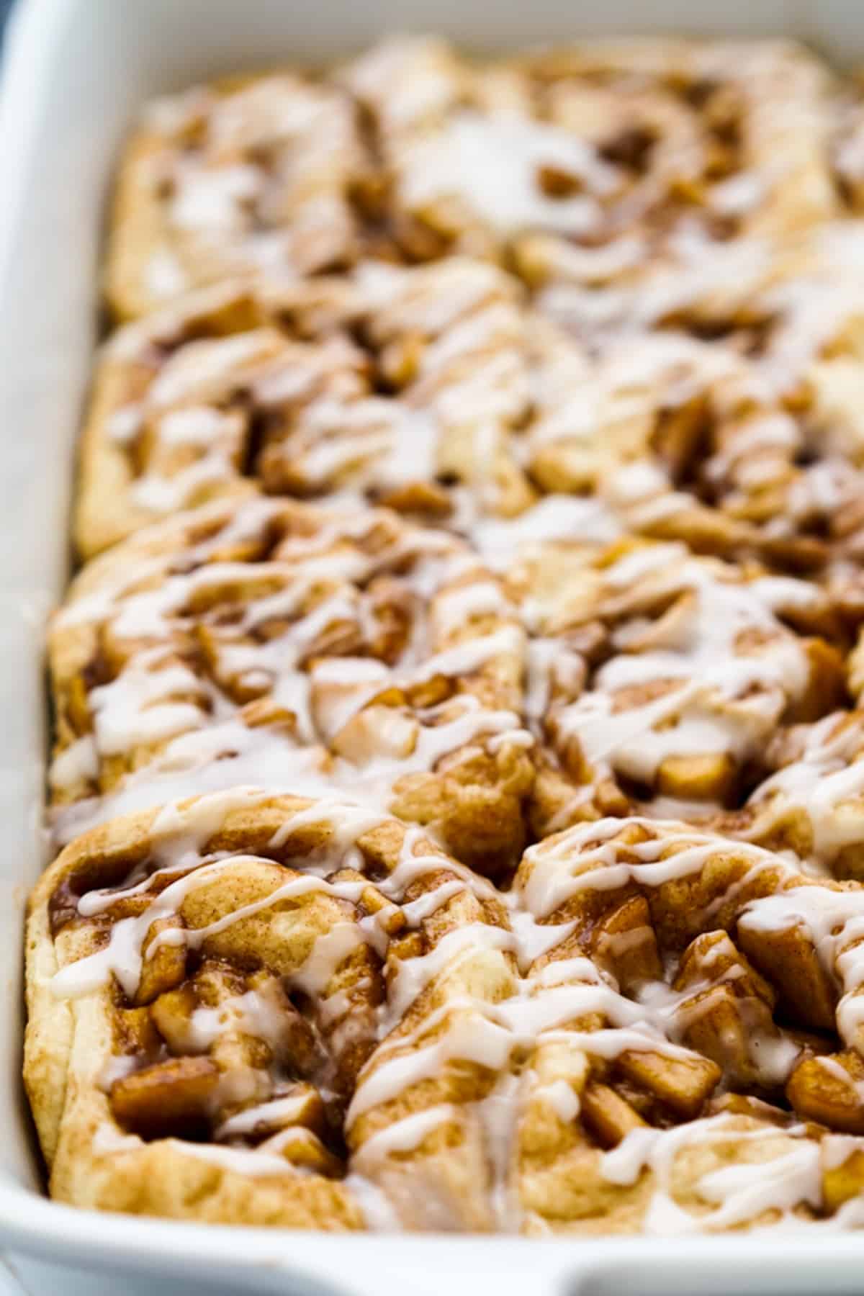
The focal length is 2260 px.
The estimated depth of the apple cinnamon roll at (294, 673) from the camera is 38 cm.
